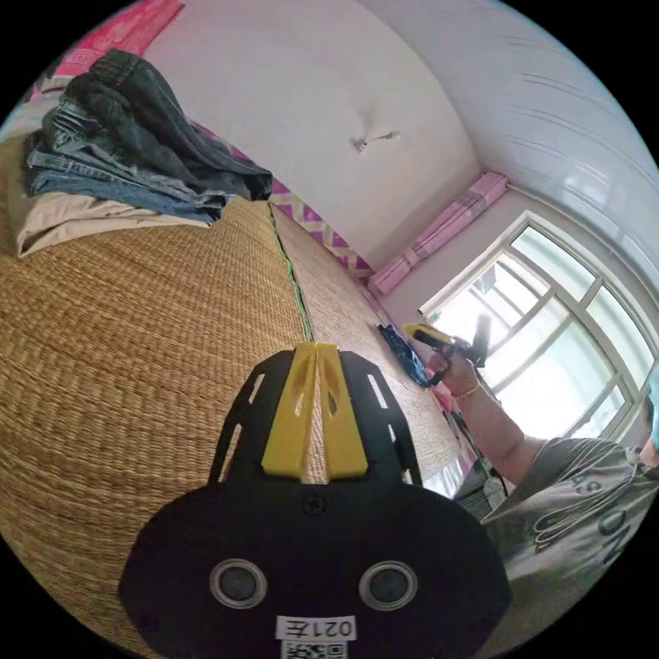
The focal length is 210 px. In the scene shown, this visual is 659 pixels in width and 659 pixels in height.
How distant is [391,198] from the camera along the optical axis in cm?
292.5

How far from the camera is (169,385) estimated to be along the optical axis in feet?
0.72

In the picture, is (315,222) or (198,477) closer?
(198,477)

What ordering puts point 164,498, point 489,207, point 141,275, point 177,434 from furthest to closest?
point 489,207 > point 141,275 > point 177,434 > point 164,498

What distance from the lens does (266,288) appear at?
615 mm

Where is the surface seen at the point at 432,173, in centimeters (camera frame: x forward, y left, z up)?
(269.8, -169.6, 253.7)

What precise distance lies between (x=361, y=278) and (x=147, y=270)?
12.074 ft

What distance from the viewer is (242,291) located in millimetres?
507

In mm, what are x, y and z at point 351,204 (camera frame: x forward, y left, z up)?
(2876, -340, 1862)

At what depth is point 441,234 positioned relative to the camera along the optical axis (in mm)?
3005

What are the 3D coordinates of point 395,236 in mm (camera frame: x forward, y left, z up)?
(3418, -1147, 1616)

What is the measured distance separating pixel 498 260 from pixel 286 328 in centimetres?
380.9

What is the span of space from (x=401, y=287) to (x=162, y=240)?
135.80 inches

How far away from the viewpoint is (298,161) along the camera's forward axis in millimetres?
2240

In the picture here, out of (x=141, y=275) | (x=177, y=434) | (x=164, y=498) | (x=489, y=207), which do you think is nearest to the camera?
(x=164, y=498)

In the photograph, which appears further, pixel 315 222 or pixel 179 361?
pixel 315 222

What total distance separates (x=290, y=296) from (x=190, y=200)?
437 mm

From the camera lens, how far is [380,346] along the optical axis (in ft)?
4.33

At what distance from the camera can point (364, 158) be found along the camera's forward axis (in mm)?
2386

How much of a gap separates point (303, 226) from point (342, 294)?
1.88m

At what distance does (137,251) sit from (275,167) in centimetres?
272.9

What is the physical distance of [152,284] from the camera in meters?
0.29

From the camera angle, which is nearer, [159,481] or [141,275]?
[159,481]
